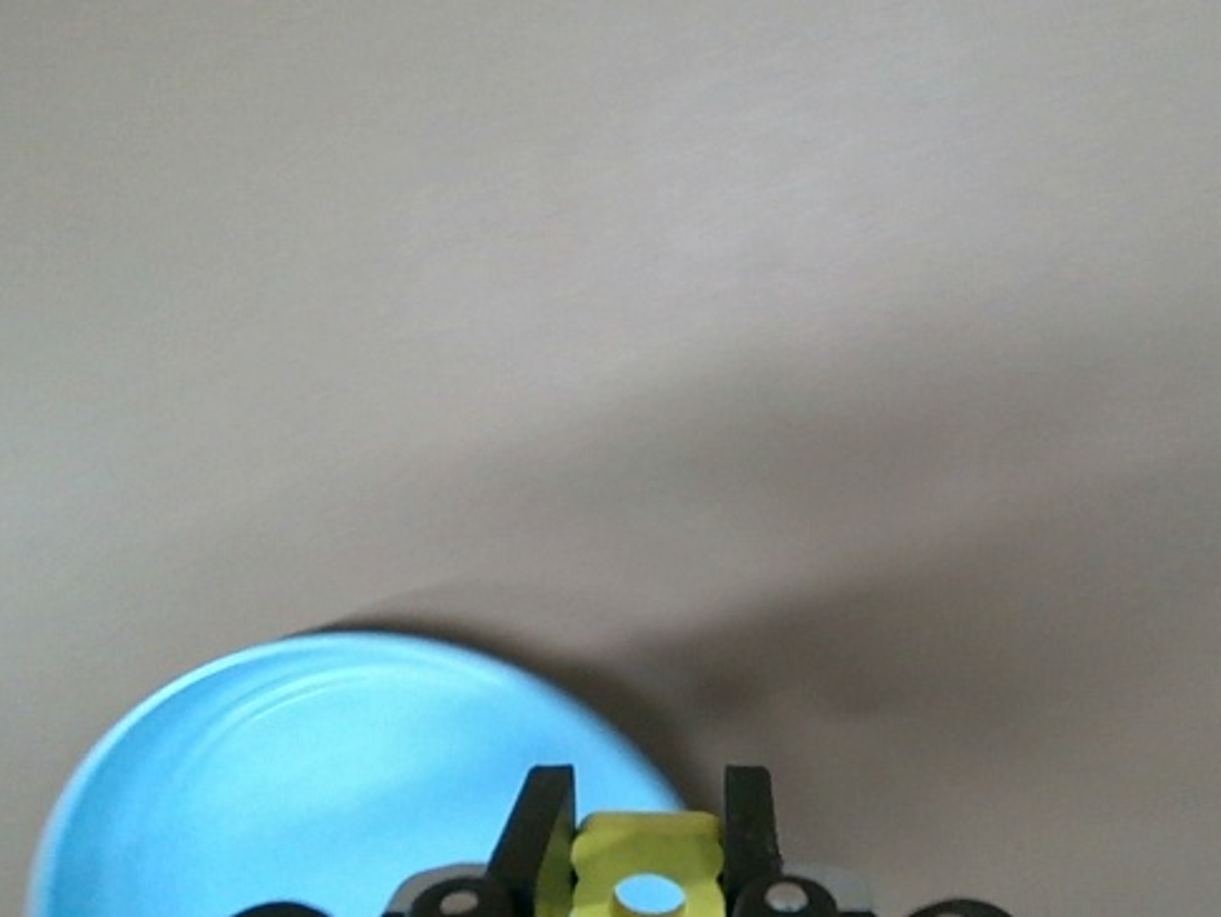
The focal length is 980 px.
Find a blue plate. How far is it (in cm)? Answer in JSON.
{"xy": [315, 770], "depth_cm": 27.8}
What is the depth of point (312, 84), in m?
0.257
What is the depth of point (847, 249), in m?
0.253
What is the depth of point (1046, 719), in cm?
26.8
